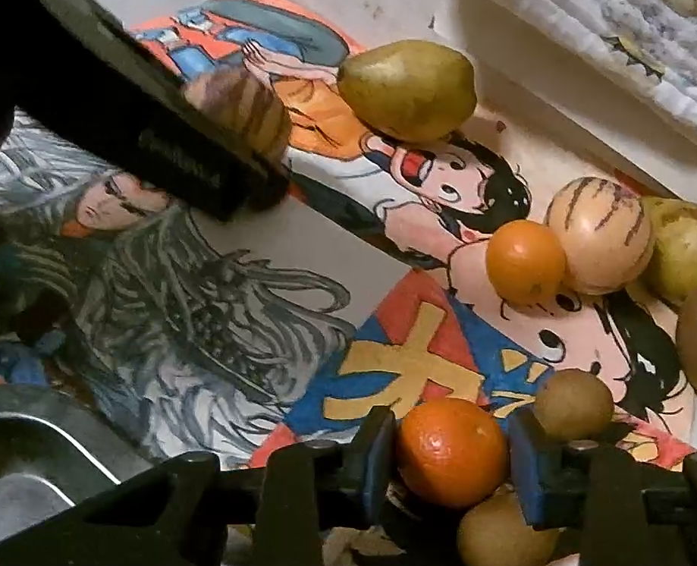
depth reading for the orange tangerine at pixel (451, 451)	137 mm
the spot at (136, 368) depth value	170 mm
measured depth of the spot at (582, 33)	235 mm
depth reading for the spot at (49, 145)	219 mm
depth order the spot at (50, 253) vs the spot at (545, 273) - farther	the spot at (545, 273)
